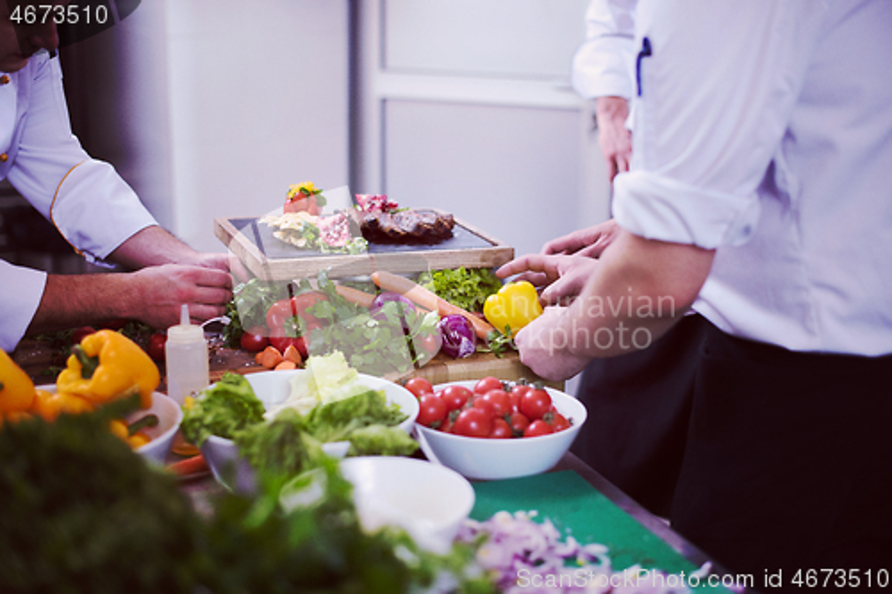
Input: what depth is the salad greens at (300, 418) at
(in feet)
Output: 3.4 feet
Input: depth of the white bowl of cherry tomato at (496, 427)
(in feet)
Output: 3.5 feet
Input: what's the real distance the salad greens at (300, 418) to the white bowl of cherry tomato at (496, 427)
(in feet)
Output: 0.7 feet
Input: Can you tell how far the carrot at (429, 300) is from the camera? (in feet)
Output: 5.0 feet
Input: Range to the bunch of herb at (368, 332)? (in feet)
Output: 4.4 feet
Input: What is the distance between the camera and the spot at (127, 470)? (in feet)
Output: 2.5 feet
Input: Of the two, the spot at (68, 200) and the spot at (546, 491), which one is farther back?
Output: The spot at (68, 200)
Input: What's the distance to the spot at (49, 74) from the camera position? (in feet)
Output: 5.3 feet
